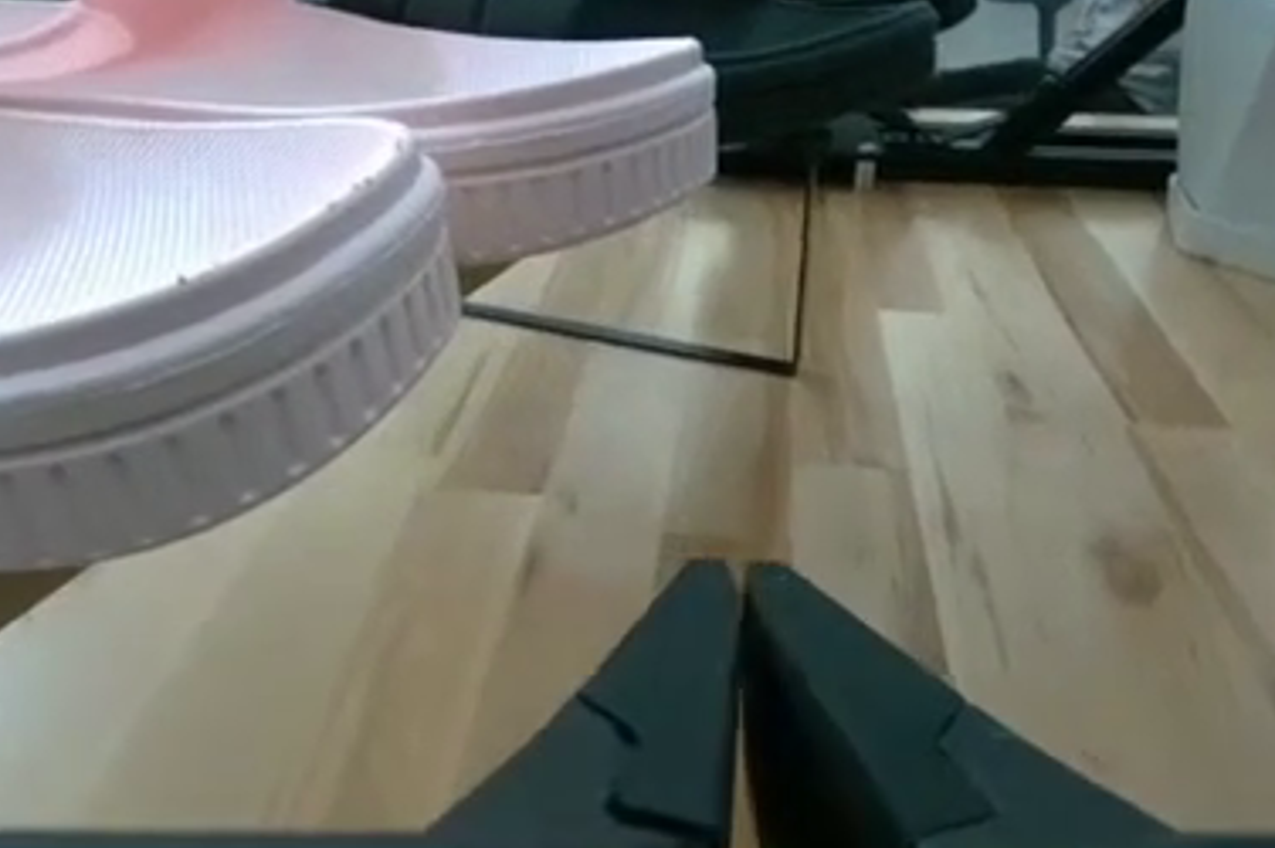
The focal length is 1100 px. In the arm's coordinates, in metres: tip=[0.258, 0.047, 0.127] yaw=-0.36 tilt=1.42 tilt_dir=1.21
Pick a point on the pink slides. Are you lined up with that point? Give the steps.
Pink slides: at (8, 317)
Spot straight below the gripper: below the image
Gap right in the image ≈ -0.068 m
Gap up in the image ≈ 0.004 m
Image right, in the arm's axes = (cos(yaw), sin(yaw)) = (cos(-0.36), sin(-0.36)) = (0.936, -0.352)
Image up, in the arm's axes = (-sin(yaw), cos(yaw)) = (0.352, 0.936)
Move = gap right × image right + gap up × image up = -0.068 × (0.936, -0.352) + 0.004 × (0.352, 0.936) = (-0.062, 0.028) m
Target = tip + move = (0.258, 0.047) + (-0.062, 0.028) = (0.196, 0.075) m
Length of the move = √((-0.062)² + 0.028²) = 0.068 m
Lined up (within 0.02 m)? 0.068 ≥ 0.02, so no
